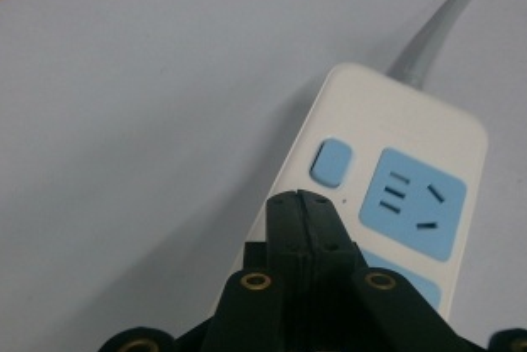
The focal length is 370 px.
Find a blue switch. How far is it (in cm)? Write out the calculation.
Location: (330, 166)
Edges: (316, 156), (347, 169)
Apparent span = √((347 − 316)² + (169 − 156)²) = 34 px
Actual span ≈ 1.2 cm
Depth = focal length × actual span / apparent span = 370 × 1.2 / 34 = 13.1 cm
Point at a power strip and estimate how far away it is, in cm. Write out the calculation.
Location: (387, 153)
Edges: (299, 136), (468, 221)
Apparent span = √((468 − 299)² + (221 − 136)²) = 189 px
Actual span ≈ 6.8 cm
Depth = focal length × actual span / apparent span = 370 × 6.8 / 189 = 13.3 cm
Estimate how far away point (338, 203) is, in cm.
12.7
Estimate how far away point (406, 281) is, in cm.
7.2
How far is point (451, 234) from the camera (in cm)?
12.8
